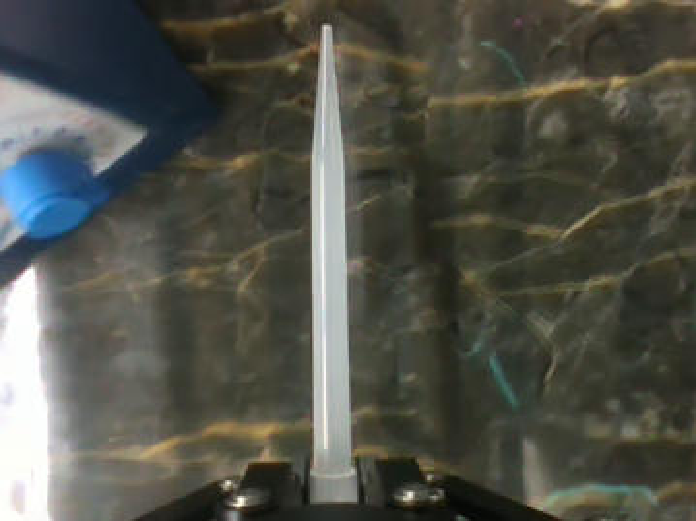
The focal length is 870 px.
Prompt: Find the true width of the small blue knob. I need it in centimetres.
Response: 2.4 centimetres wide.

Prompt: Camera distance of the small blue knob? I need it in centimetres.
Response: Maybe 22.9 centimetres.

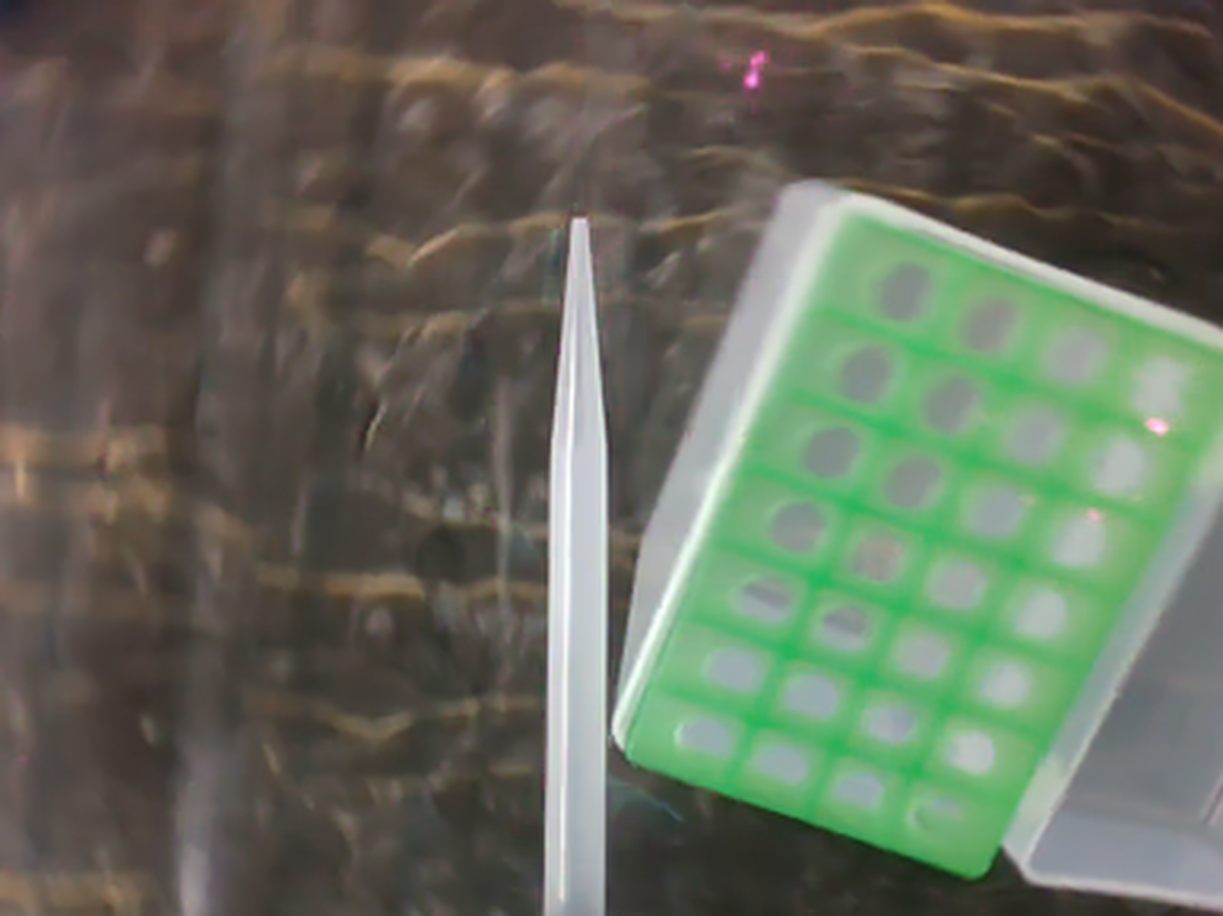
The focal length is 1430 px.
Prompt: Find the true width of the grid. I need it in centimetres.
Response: 8.5 centimetres wide.

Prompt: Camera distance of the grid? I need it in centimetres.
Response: Maybe 27.6 centimetres.

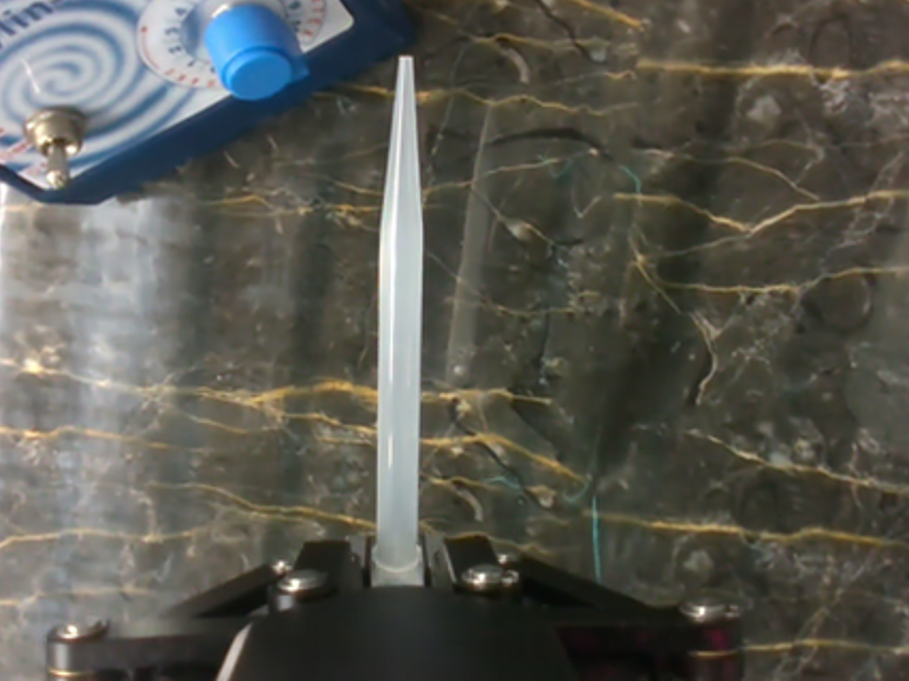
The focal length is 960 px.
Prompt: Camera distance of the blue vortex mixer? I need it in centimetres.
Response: Maybe 23.6 centimetres.

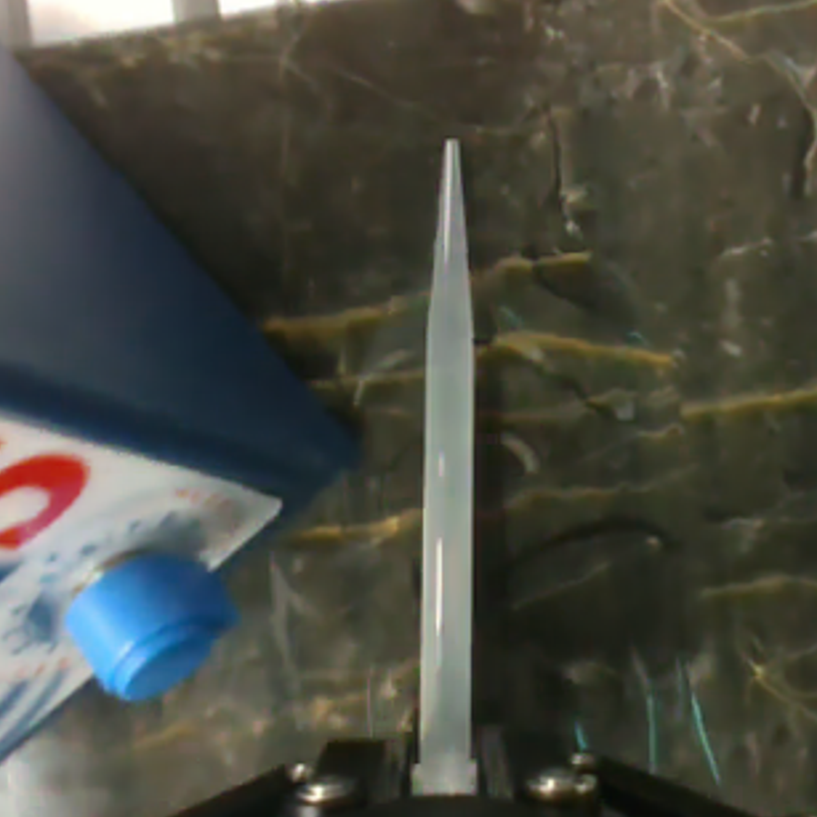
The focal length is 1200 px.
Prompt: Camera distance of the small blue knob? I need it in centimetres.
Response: Maybe 18.6 centimetres.

